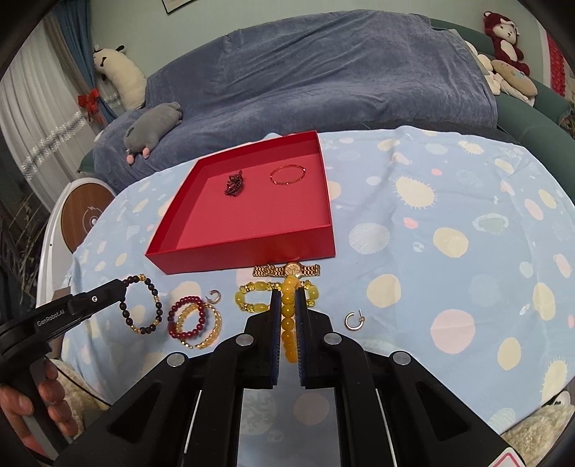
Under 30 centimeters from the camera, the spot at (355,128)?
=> Nope
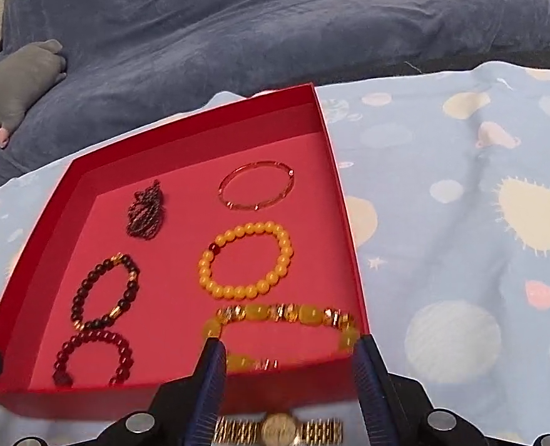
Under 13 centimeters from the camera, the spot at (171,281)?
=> Nope
